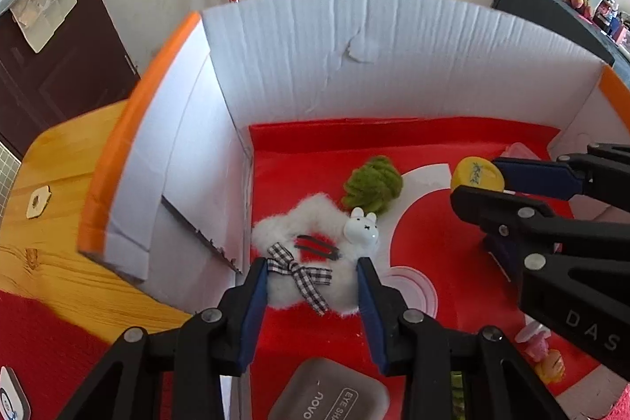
Width-wise, the green woolly ball at 374,183 comes in at 0.028 m.
The z-distance from the camera to the green woolly ball at 374,183 is 0.147 m.
